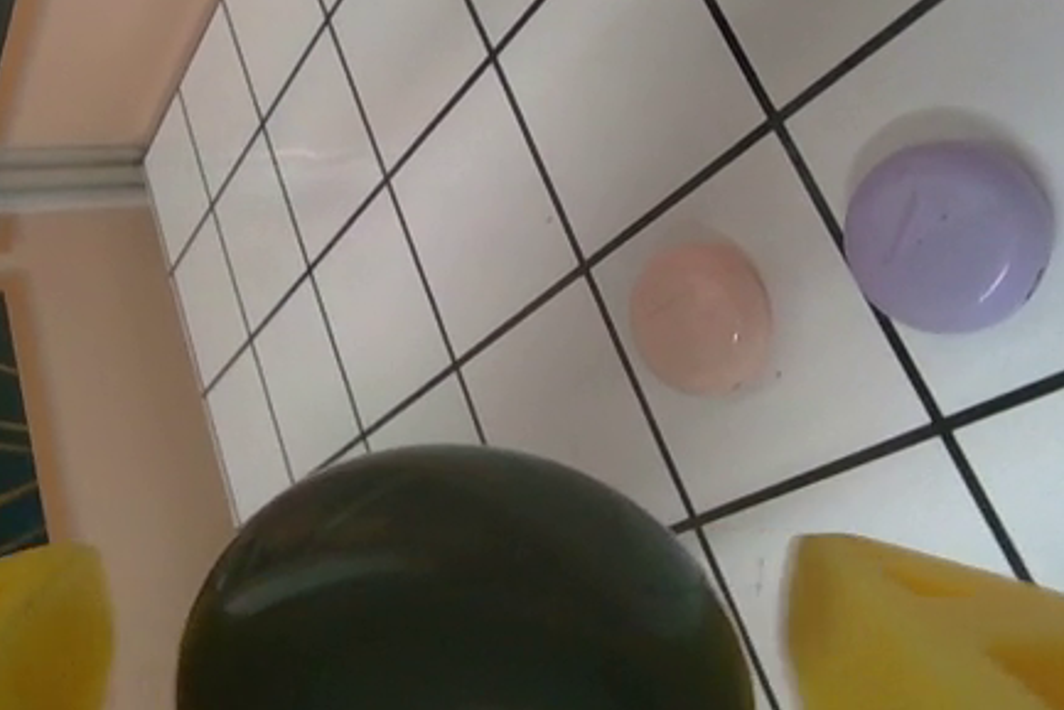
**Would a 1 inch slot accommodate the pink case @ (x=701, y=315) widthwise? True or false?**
False

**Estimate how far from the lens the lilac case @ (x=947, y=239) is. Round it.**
About 9 inches

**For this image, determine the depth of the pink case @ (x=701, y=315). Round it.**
About 12 inches

